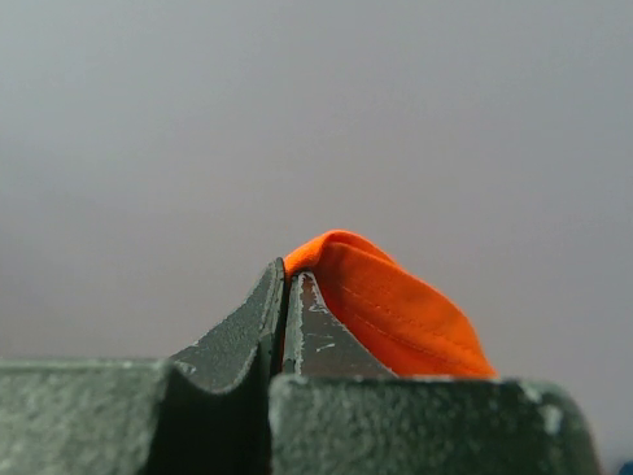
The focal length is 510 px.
Question: closest to cam between the surface at column 310, row 354 and the surface at column 594, row 267?
a) the surface at column 310, row 354 b) the surface at column 594, row 267
Answer: a

Question: Looking at this photo, what's the depth of the surface at column 110, row 65?
a) 60 cm b) 87 cm
Answer: a

Question: depth of the surface at column 465, row 91
a) 68 cm b) 202 cm c) 346 cm d) 118 cm
Answer: a

